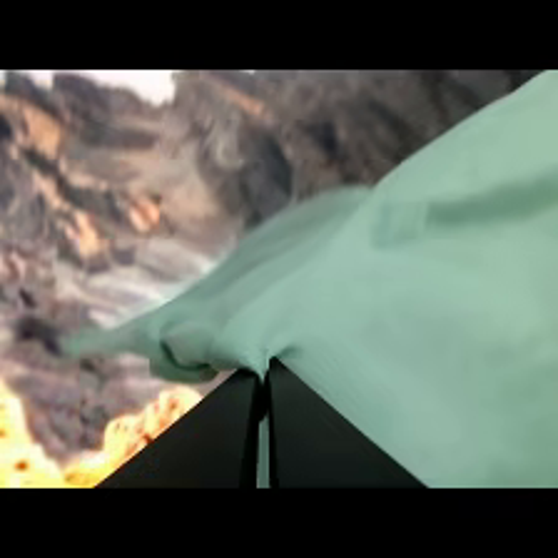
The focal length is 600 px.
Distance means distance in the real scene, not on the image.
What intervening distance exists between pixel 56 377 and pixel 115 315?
0.251 ft

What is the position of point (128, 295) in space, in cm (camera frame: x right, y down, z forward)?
(-12.4, 0.6, 56.5)

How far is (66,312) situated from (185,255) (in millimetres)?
126

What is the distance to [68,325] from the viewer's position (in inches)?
21.32

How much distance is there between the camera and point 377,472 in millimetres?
107

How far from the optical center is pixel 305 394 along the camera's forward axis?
5.49 inches

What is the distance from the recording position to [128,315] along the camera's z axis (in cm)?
55.9

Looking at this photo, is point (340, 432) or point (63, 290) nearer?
point (340, 432)

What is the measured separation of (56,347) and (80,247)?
99 mm

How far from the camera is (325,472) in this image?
0.108m

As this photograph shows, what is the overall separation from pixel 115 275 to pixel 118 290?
15 millimetres

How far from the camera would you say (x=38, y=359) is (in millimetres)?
525

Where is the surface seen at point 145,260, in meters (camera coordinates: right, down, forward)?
(-0.111, -0.028, 0.581)

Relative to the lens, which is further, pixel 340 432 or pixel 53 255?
pixel 53 255

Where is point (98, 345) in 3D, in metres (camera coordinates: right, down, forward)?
(-0.146, 0.051, 0.542)

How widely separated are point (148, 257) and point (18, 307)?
0.415 feet

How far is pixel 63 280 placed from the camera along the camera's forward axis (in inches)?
21.81

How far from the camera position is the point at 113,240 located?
58.0 centimetres

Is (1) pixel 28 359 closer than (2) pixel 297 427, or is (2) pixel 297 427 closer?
(2) pixel 297 427

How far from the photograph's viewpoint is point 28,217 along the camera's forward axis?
566 millimetres

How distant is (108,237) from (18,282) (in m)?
0.092
